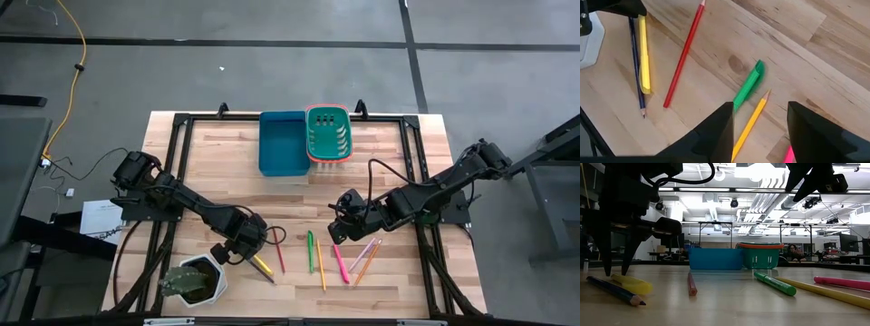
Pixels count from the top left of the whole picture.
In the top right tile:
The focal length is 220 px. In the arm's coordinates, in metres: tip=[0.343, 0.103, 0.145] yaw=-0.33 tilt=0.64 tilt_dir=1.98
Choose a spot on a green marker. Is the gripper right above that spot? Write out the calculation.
Green marker: at (749, 85)
Going straight down, the gripper lands at: (813, 102)
Gap right in the picture ≈ -0.072 m
Gap up in the picture ≈ 0.020 m
Picture right, in the arm's axes = (cos(yaw), sin(yaw)) = (cos(-0.33), sin(-0.33)) = (0.946, -0.324)
Picture up, in the arm's axes = (-sin(yaw), cos(yaw)) = (0.324, 0.946)
Move = gap right × picture right + gap up × picture up = -0.072 × (0.946, -0.324) + 0.020 × (0.324, 0.946) = (-0.062, 0.042) m
Target = tip + move = (0.343, 0.103) + (-0.062, 0.042) = (0.281, 0.145) m
Length of the move = √((-0.062)² + 0.042²) = 0.075 m
Lined up (within 0.02 m)? 0.075 ≥ 0.02, so no
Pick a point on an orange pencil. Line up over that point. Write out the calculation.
Orange pencil: at (751, 122)
Going straight down, the gripper lands at: (813, 102)
Gap right in the picture ≈ -0.073 m
Gap up in the picture ≈ -0.026 m
Picture right, in the arm's axes = (cos(yaw), sin(yaw)) = (cos(-0.33), sin(-0.33)) = (0.946, -0.324)
Picture up, in the arm's axes = (-sin(yaw), cos(yaw)) = (0.324, 0.946)
Move = gap right × picture right + gap up × picture up = -0.073 × (0.946, -0.324) + (-0.026) × (0.324, 0.946) = (-0.077, -0.001) m
Target = tip + move = (0.343, 0.103) + (-0.077, -0.001) = (0.266, 0.102) m
Length of the move = √((-0.077)² + (-0.001)²) = 0.077 m
Lined up before the move (within 0.02 m)? 0.077 ≥ 0.02, so no
